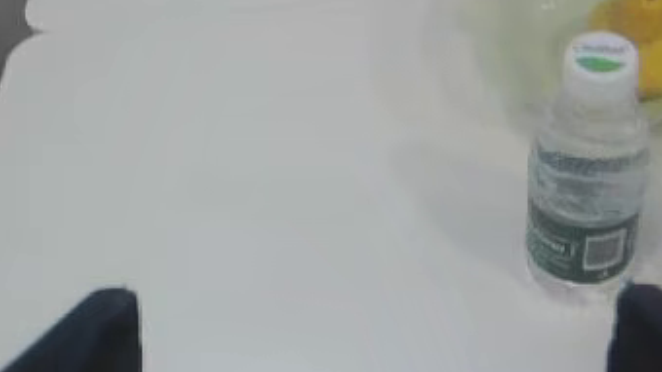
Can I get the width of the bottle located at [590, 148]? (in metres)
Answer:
0.055
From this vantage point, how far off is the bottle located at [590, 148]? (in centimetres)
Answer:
44.1
